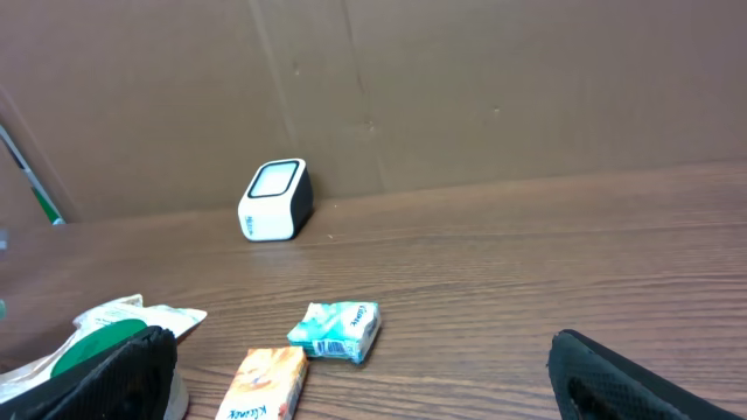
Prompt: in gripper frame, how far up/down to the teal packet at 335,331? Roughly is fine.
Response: Move 0.16 m down.

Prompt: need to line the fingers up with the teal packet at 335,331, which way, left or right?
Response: Left.

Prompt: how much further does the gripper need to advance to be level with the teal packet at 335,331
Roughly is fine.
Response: Looks like 0.18 m.

